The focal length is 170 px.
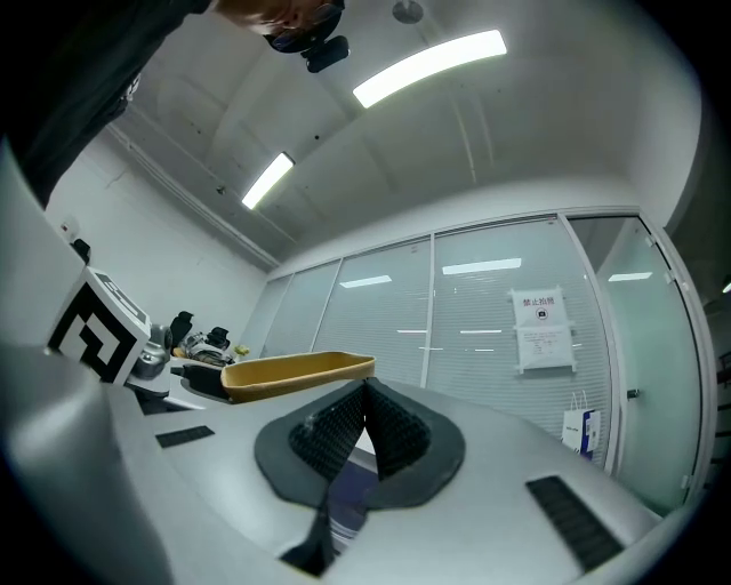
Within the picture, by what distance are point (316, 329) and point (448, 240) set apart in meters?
1.437

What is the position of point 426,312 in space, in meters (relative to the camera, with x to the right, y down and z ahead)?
(0.406, 0.132, 1.115)

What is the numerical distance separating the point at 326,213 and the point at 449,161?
211.9 centimetres

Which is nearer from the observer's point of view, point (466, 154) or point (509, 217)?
point (509, 217)

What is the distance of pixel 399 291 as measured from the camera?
133.0 cm

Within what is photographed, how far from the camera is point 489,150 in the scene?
3.947 ft

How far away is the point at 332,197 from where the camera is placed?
2.594 meters

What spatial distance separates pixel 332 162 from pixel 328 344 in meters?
2.399

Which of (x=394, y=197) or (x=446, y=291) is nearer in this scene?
(x=446, y=291)

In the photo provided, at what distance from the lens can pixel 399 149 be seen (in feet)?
5.844

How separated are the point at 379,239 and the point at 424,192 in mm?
817

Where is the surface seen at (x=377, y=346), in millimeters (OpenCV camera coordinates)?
(82, 382, 1186)

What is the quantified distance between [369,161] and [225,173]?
9.429ft

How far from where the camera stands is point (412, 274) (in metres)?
1.339

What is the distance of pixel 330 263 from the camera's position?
212.8cm

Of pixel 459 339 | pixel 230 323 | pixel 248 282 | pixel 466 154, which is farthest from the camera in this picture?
pixel 248 282

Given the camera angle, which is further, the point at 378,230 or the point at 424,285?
the point at 378,230

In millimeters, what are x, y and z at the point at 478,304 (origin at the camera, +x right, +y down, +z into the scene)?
(686, 72, 949)

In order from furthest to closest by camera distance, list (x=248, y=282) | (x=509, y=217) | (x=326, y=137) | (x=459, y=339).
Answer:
(x=248, y=282) > (x=326, y=137) > (x=509, y=217) > (x=459, y=339)

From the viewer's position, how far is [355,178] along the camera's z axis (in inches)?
89.06

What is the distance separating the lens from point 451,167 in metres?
1.776

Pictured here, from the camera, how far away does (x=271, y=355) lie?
1.858 metres

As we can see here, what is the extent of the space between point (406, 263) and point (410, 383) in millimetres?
936
